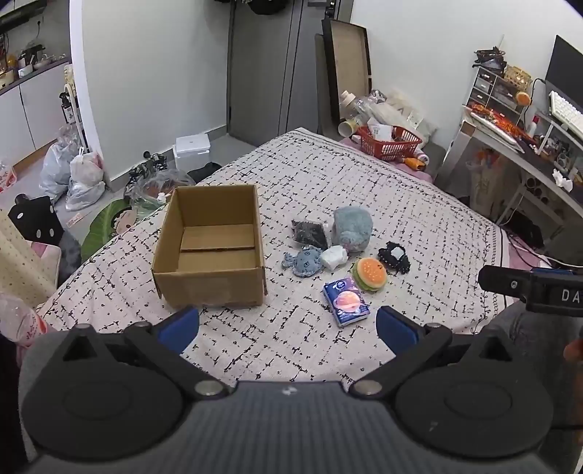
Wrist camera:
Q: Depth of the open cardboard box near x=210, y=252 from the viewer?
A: 18.8 inches.
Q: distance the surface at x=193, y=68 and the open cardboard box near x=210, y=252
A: 52.9 inches.
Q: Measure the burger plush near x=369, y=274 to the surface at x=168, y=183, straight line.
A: 43.0 inches.
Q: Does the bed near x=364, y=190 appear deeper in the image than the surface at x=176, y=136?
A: Nope.
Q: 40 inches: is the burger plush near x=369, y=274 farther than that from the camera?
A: Nope.
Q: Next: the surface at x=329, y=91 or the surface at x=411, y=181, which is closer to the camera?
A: The surface at x=411, y=181.
